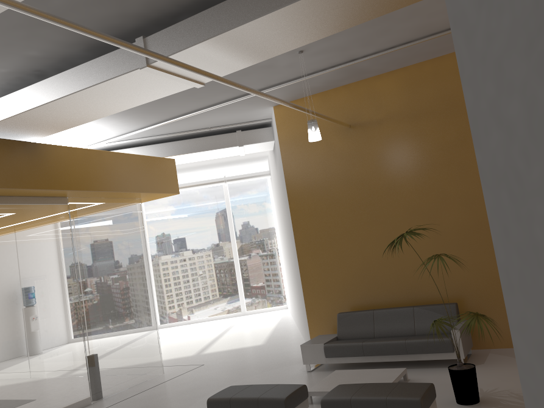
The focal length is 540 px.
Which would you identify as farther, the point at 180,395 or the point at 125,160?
the point at 125,160

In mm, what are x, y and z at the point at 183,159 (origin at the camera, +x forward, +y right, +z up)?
(11356, -1866, 946)

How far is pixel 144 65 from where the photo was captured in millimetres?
5546

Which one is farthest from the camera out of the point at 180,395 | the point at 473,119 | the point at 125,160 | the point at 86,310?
the point at 125,160

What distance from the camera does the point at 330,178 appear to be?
30.5ft

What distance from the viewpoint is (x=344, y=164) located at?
9.17 meters

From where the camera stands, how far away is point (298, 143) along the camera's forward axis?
9.58 m

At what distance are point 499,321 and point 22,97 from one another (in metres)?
7.22

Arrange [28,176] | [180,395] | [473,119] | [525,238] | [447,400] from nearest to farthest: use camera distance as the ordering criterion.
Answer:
[525,238]
[473,119]
[447,400]
[28,176]
[180,395]

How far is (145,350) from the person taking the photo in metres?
9.64

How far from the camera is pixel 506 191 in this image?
142 centimetres

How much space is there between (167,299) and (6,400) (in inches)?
402

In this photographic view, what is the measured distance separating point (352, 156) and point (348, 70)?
1472 millimetres

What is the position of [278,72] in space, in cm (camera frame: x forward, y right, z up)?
(797, 9, 194)

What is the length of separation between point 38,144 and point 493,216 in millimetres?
7480

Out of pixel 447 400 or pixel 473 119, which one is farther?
pixel 447 400

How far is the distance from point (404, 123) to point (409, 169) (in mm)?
741

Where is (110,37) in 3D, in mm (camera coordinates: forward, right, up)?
(4258, -1285, 1326)

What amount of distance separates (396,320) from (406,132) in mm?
2959

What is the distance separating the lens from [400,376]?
270 inches

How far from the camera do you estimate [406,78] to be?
8670mm

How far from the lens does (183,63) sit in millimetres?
5088

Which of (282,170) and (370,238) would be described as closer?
(370,238)
